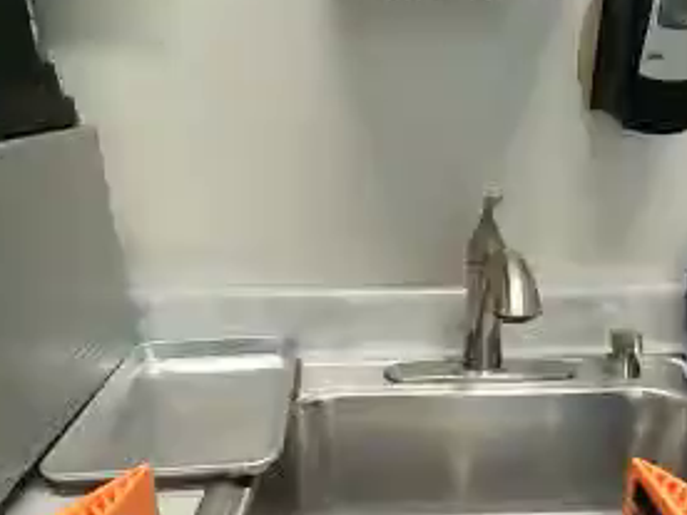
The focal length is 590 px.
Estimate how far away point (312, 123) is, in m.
0.781
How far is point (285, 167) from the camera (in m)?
0.802
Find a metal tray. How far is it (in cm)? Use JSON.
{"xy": [195, 406], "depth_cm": 73.2}
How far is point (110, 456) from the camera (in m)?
0.616
